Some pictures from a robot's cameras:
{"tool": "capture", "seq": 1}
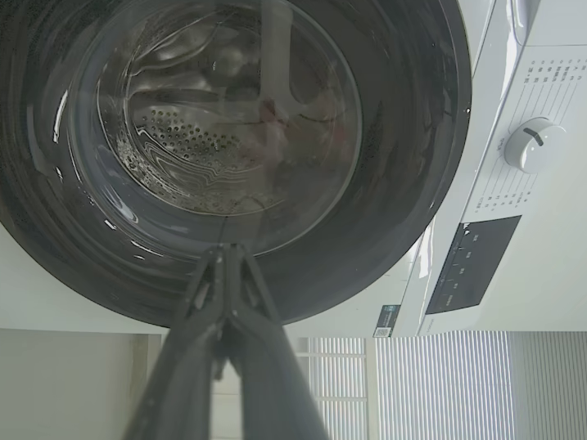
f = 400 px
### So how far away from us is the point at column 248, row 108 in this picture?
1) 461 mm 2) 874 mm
1)

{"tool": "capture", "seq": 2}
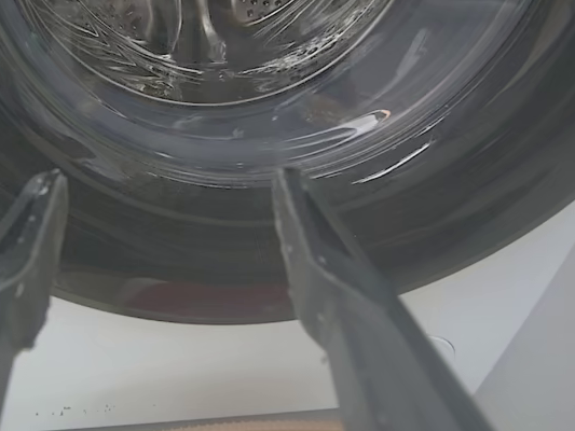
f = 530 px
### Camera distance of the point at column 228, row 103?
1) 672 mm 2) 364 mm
2)

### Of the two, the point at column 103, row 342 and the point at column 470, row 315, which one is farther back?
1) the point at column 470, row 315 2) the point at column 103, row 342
1)

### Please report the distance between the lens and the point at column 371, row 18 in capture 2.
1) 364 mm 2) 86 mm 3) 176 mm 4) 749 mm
1)

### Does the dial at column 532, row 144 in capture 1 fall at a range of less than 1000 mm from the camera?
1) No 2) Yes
2)

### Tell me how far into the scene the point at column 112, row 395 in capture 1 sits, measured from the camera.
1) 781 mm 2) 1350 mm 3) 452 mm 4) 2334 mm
2)

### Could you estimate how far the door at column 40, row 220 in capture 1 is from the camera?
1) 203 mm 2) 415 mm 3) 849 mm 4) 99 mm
2)

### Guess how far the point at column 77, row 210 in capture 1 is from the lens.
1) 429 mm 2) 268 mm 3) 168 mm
1)

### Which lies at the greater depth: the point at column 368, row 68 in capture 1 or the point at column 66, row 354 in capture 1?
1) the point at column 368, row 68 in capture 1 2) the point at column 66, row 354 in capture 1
2)

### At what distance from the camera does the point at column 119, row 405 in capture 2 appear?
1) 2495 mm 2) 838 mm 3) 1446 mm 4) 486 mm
4)

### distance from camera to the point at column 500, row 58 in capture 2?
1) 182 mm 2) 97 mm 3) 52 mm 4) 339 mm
4)

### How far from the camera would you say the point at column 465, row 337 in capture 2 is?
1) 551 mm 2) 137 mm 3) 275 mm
1)

